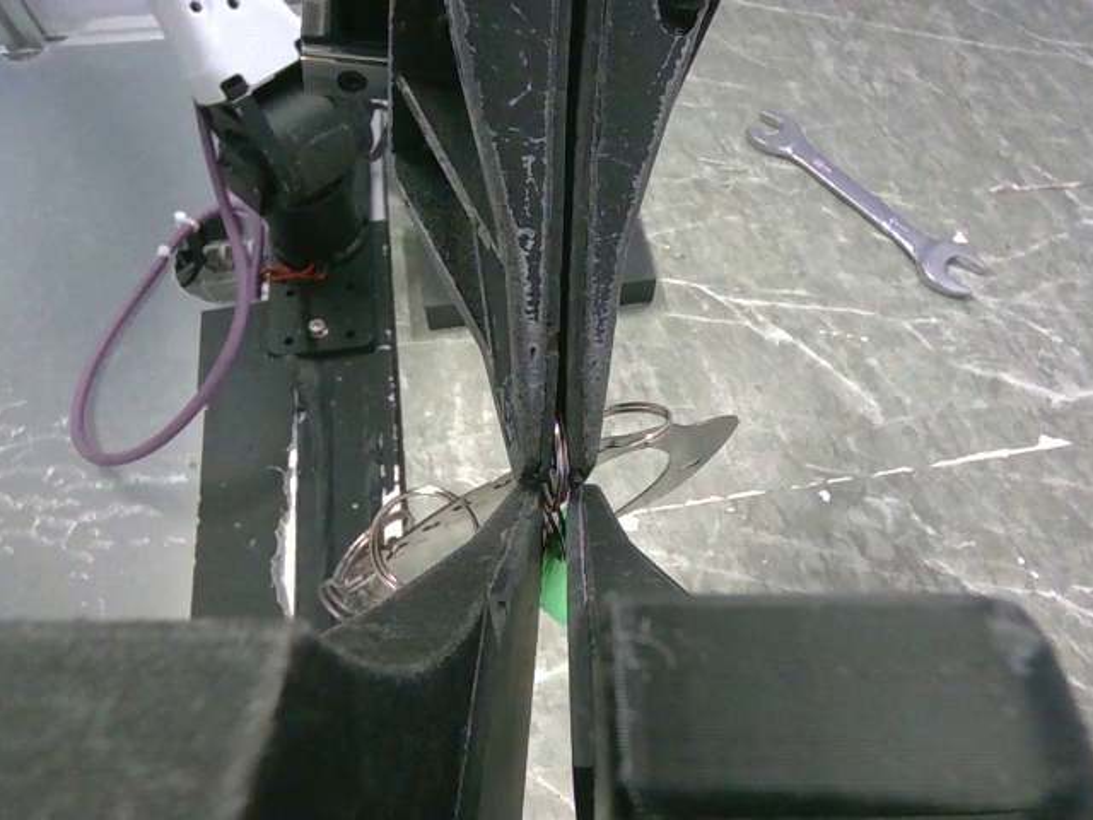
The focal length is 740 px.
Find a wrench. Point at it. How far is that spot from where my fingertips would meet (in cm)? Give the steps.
Where the fingertips would meet: at (558, 500), depth ≈ 14.9 cm
Wrench: at (783, 144), depth ≈ 60.9 cm
Ahead = object depth - fingertip depth = 60.9 - 14.9 = 46.0 cm
Right of the fingertips ≈ 16.7 cm
Down from the fingertips ≈ -23.5 cm
Total distance = sqrt(ahead^2 + right^2 + down^2) = sqrt(46.0^2 + 16.7^2 + (-23.5)^2) = 54.3 cm
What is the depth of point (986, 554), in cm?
44.6
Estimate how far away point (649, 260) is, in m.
0.516
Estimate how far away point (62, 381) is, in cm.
47.3
